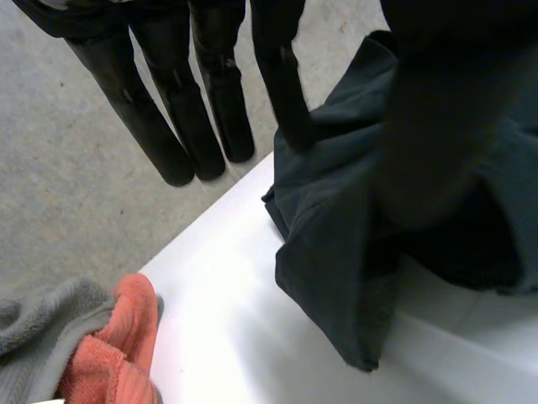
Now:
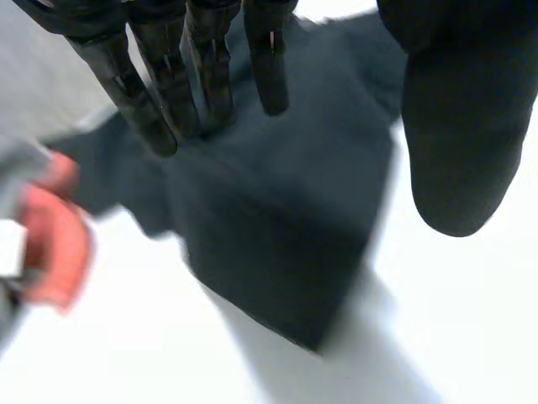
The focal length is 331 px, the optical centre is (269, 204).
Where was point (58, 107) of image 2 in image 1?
[124, 241]
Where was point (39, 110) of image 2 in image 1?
[106, 247]
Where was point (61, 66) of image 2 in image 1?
[129, 200]
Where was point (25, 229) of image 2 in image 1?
[65, 401]
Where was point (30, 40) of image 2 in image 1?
[102, 181]
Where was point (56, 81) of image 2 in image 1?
[123, 215]
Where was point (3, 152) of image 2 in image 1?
[58, 294]
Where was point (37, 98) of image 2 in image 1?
[105, 235]
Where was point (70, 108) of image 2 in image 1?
[136, 240]
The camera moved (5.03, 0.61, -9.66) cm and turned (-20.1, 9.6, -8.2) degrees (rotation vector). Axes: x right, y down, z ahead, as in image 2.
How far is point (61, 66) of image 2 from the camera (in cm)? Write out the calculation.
In image 1: (129, 200)
Lens distortion: small
With the camera's turn undone = (129, 200) rotated by (20.1, -9.6, 8.2) degrees = (53, 43)
Disparity in y = 43 - 66 = -23 px
Pixels from centre = 43 - 204 = -161 px
Depth = (focal length · move down - pixels from centre · move ahead) / disparity = (331 · 0.61 - (-161) · (-9.66)) / (-23) = (201.91 - 1555.26) / (-23) = -1353.35 / (-23) = 58.8 cm
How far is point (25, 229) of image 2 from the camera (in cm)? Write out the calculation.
In image 1: (65, 401)
Lens distortion: small
With the camera's turn undone = (65, 401) rotated by (20.1, -9.6, 8.2) degrees = (-7, 248)
Disparity in x = -7 - 25 = -32 px
Pixels from centre = -7 - 269 = -276 px
Depth = (focal length · move right - pixels from centre · move ahead) / disparity = (331 · 5.03 - (-276) · (-9.66)) / (-32) = (1664.93 - 2666.16) / (-32) = -1001.23 / (-32) = 31.3 cm
